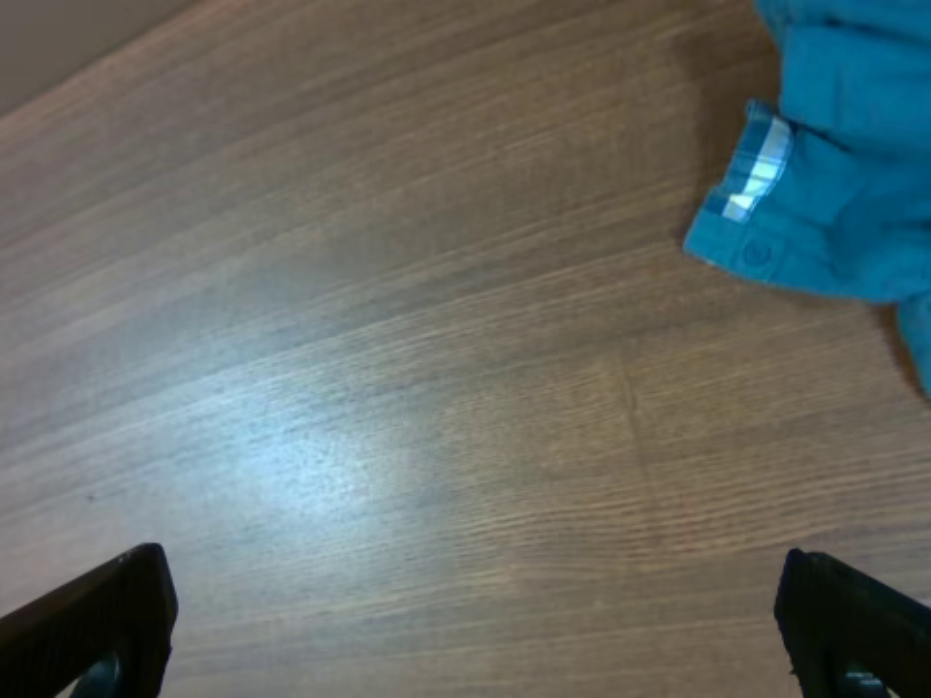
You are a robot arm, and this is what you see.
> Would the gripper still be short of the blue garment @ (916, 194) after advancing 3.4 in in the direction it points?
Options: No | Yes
Yes
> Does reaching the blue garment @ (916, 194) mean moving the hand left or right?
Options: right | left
right
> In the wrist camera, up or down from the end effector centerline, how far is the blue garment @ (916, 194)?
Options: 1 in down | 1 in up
1 in up
